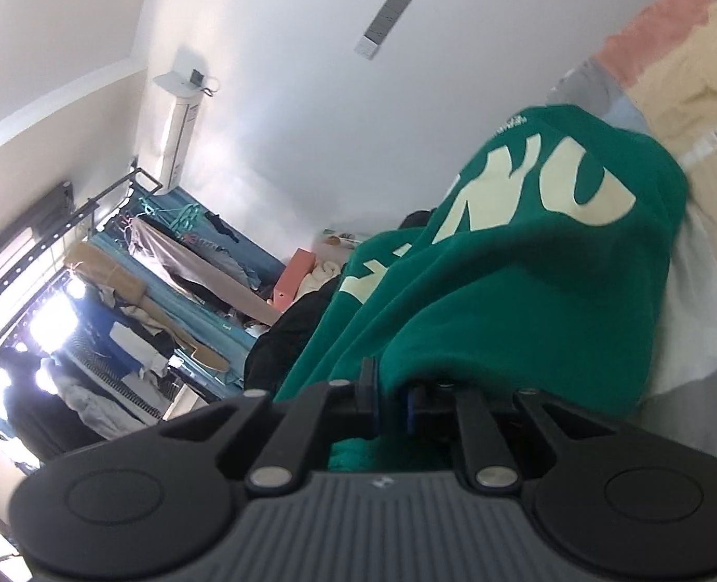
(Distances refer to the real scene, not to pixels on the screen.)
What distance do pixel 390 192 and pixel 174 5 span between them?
5.486 feet

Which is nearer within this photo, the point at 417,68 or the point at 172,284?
the point at 417,68

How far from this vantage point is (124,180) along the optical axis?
214.9cm

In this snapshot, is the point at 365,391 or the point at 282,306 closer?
the point at 365,391

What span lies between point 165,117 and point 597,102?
2259 millimetres

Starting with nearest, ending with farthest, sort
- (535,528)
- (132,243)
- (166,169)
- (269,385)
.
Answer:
(535,528) → (269,385) → (132,243) → (166,169)

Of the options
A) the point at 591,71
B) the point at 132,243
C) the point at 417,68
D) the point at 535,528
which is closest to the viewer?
the point at 535,528

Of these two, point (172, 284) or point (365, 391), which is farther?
point (172, 284)

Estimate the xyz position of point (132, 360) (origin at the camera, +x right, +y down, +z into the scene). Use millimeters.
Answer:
(-1003, 312, 1482)

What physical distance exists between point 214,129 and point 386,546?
239.2cm

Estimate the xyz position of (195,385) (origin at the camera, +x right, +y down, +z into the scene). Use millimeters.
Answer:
(-745, 431, 1616)

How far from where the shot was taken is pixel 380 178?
6.316ft

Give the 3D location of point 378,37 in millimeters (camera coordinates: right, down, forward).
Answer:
(68, -1112, 1437)

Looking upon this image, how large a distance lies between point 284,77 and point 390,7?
64.4 centimetres

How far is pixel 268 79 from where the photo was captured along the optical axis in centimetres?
173.3

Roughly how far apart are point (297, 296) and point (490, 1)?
1721mm

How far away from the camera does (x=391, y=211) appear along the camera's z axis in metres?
2.030

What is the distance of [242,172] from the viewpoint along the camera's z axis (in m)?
2.197

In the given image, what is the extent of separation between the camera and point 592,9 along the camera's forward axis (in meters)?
1.008

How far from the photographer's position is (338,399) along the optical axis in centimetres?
9.6

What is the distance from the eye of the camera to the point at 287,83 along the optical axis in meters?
1.720

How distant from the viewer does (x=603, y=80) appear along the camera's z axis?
0.429 meters

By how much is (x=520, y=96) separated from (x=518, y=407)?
1.699 metres
